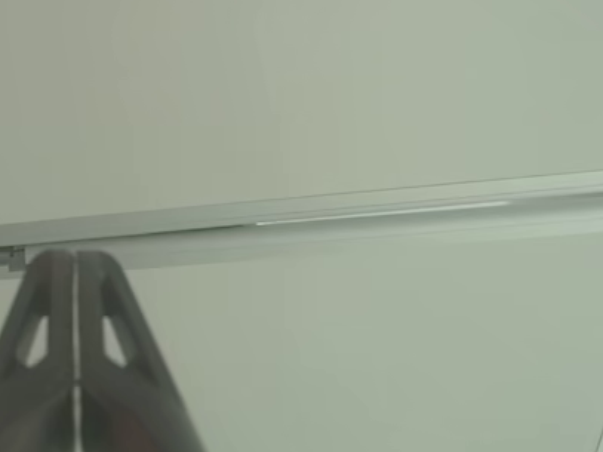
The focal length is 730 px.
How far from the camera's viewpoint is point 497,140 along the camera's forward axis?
2.791 ft

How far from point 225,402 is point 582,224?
0.463 metres

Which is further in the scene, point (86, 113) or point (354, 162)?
point (354, 162)

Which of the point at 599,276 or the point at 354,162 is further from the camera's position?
the point at 599,276

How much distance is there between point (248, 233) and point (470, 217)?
25.0 centimetres

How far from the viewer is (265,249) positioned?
0.843 m

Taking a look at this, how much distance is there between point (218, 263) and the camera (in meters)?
0.831

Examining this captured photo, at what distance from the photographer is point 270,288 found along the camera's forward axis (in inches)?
34.19

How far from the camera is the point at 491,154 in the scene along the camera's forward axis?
858 mm

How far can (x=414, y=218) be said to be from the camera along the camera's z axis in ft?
2.875

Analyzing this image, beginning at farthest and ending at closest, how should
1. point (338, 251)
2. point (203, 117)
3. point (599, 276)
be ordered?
1. point (599, 276)
2. point (338, 251)
3. point (203, 117)

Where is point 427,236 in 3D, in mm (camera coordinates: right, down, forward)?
(136, 11, 893)

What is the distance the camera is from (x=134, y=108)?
2.334 feet

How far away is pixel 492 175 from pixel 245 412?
0.405m

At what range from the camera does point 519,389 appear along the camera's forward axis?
3.494 ft

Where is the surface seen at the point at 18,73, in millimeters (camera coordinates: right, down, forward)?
(-266, -149, 654)

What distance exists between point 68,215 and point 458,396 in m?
0.579

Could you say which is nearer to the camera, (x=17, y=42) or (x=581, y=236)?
(x=17, y=42)

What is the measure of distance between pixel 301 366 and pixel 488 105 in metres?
0.370

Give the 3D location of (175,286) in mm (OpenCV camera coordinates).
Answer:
(-141, 70, 828)

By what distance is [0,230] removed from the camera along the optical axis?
721 millimetres

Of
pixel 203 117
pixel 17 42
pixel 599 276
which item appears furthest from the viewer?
pixel 599 276

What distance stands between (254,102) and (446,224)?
27.7 cm
